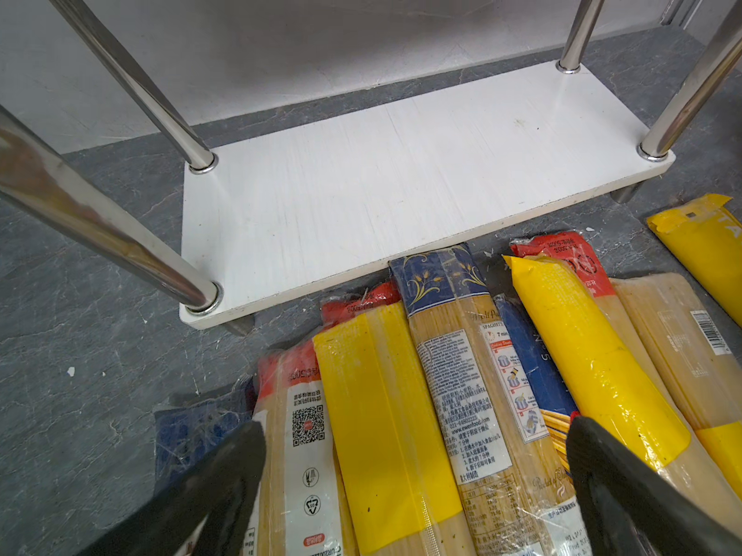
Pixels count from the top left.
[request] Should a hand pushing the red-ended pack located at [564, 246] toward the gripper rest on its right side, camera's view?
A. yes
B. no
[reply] A
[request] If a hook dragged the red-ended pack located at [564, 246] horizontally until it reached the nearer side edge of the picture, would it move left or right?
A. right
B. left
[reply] A
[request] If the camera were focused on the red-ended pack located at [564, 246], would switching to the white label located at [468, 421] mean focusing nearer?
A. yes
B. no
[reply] A
